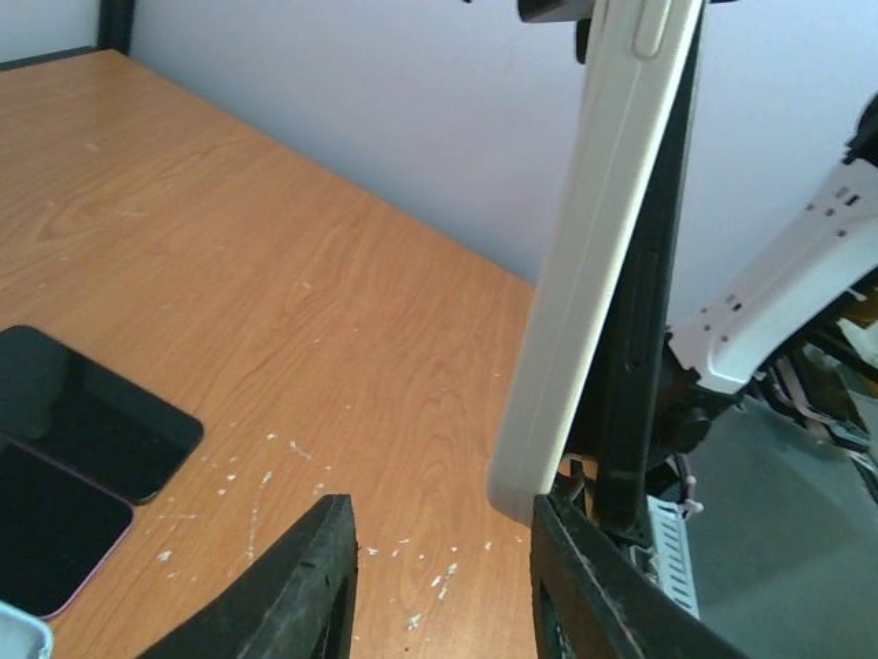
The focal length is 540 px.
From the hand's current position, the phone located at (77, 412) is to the left.
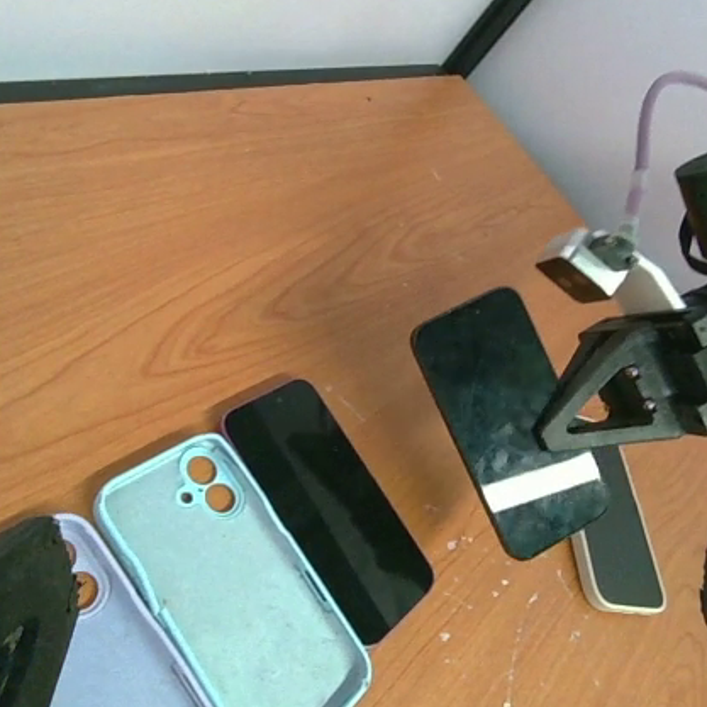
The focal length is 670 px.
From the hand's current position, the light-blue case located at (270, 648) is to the left.
